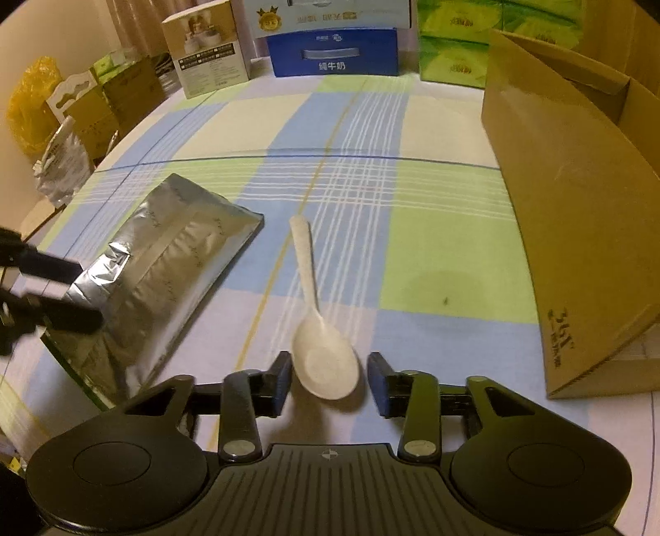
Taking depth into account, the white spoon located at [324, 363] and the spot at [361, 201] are 152 mm apart.
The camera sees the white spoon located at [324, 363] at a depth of 154 mm.
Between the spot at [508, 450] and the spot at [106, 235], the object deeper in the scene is the spot at [106, 235].
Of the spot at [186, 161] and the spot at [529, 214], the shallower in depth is the spot at [529, 214].
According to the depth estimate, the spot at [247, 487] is 46 mm from the camera.
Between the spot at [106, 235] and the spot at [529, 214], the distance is 411 mm.
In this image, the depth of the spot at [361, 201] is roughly 253 mm.
